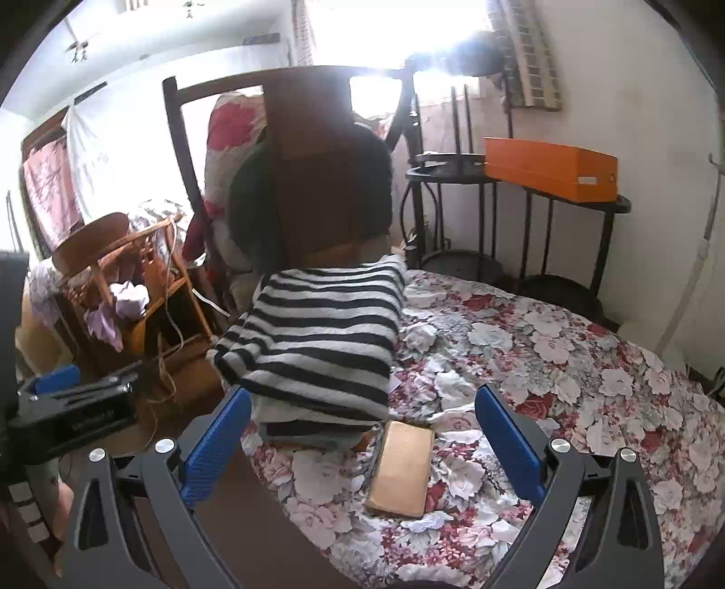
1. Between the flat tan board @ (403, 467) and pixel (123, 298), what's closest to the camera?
flat tan board @ (403, 467)
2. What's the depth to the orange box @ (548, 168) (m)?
0.472
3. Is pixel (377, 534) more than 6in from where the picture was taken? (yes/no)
Yes.
